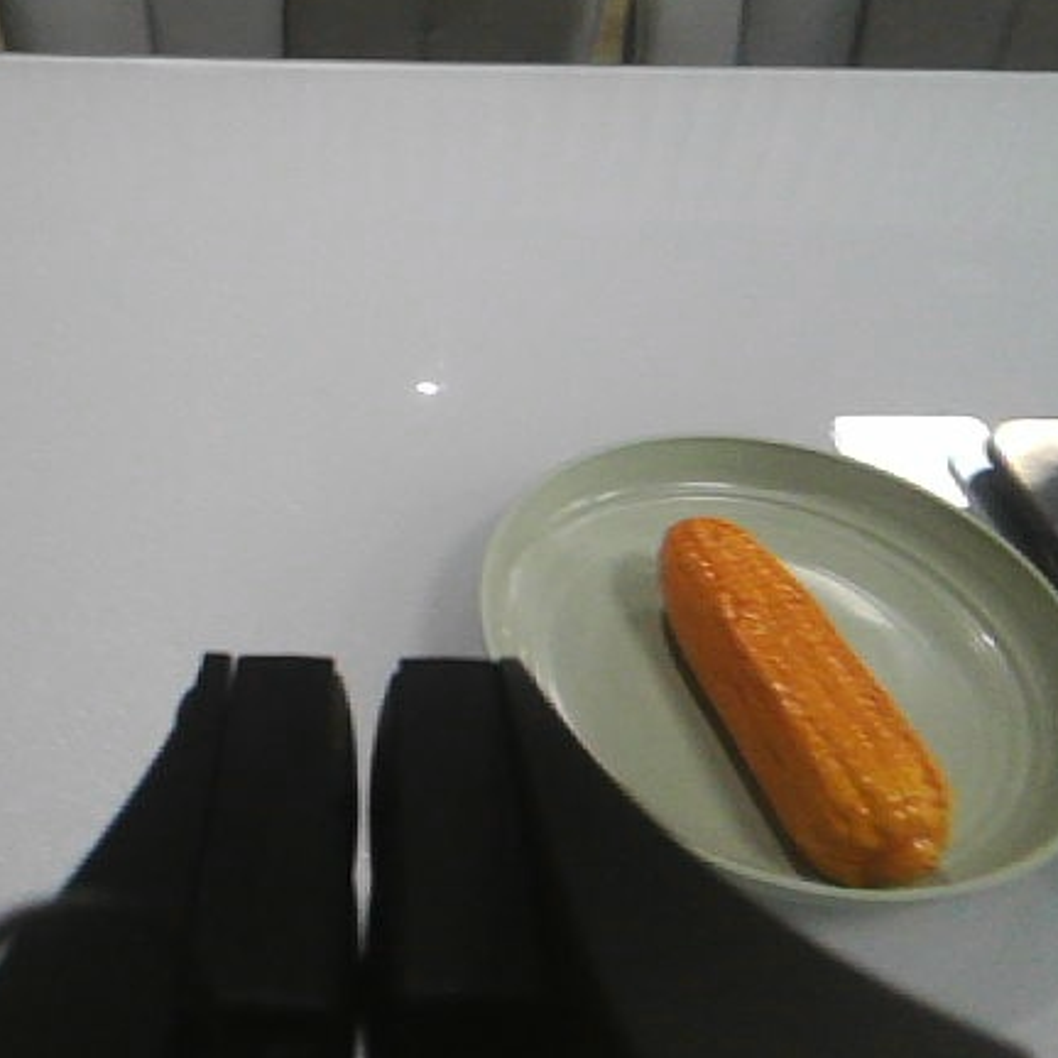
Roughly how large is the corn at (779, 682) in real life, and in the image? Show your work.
Real span ≈ 13.0 cm
Edge pixels: (671, 530), (917, 875)
Apparent span = √((917 - 671)² + (875 - 530)²) = 424 px
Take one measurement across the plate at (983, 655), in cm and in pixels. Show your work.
Real span ≈ 19.4 cm
Edge pixels: (604, 454), (1022, 871)
Apparent span = √((1022 - 604)² + (871 - 454)²) = 590 px
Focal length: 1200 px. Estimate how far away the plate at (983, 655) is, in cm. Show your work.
Depth = focal length · real span / apparent span = 1200 · 19.4 / 590 = 39.5 cm
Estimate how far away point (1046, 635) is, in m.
0.398
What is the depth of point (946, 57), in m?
1.109
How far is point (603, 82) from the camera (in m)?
0.819
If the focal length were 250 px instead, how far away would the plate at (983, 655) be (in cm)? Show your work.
Depth = focal length · real span / apparent span = 250 · 19.4 / 590 = 8.2 cm
